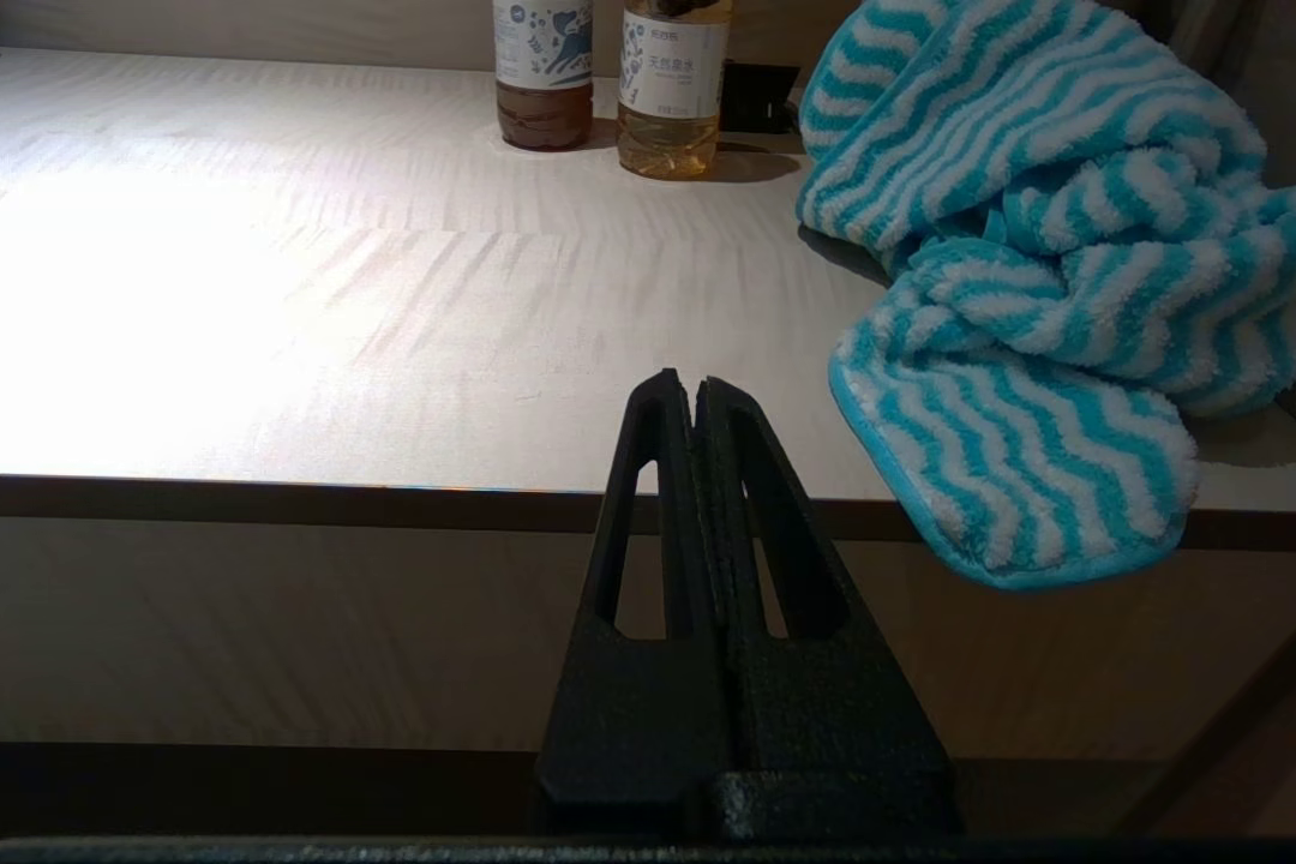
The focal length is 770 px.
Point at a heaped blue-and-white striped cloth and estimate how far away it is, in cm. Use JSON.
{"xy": [1042, 163], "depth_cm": 31.1}
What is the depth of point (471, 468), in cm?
26.9
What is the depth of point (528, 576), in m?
0.285
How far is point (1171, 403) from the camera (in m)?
0.285
